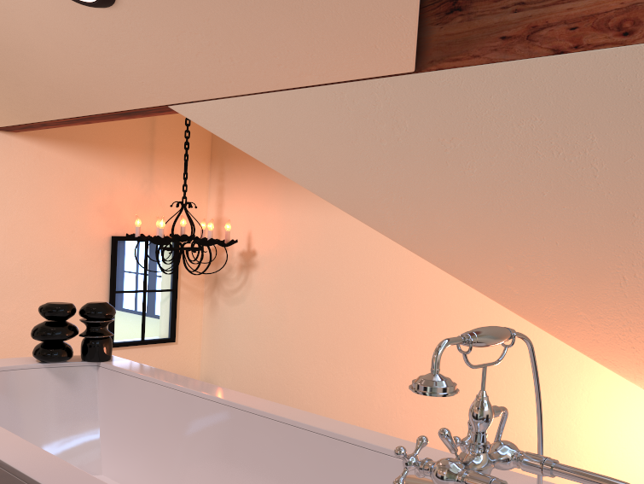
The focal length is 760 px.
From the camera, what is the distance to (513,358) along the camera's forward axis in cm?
321

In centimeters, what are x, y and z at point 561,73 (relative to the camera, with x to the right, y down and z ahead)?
(53, -37, 168)

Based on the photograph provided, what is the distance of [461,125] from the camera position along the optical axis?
1942 mm

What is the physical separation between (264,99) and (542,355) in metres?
1.61

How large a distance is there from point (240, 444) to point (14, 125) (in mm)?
2170

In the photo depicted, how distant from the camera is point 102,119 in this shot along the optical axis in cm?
315

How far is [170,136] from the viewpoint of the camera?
4.48 m

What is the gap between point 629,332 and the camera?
204 centimetres

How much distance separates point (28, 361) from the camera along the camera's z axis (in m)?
2.54

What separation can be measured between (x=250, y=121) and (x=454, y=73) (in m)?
0.81

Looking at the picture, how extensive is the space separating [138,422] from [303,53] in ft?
4.17

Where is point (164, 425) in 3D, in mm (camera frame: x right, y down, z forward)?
(-491, 570, 2326)

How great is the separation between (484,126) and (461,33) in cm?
23

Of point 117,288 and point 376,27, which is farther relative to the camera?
point 117,288

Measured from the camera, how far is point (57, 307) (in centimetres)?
251

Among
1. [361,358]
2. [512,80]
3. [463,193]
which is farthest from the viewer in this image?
[361,358]

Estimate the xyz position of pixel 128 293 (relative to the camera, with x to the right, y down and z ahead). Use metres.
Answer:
(-1.11, 0.29, 4.32)

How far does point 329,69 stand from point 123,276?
2582 mm

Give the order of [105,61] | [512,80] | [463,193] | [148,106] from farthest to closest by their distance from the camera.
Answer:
1. [148,106]
2. [105,61]
3. [463,193]
4. [512,80]

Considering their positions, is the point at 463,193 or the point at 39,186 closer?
the point at 463,193

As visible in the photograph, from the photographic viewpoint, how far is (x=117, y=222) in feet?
14.0

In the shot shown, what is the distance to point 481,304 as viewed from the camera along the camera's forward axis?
3319 millimetres

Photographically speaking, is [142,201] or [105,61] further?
[142,201]
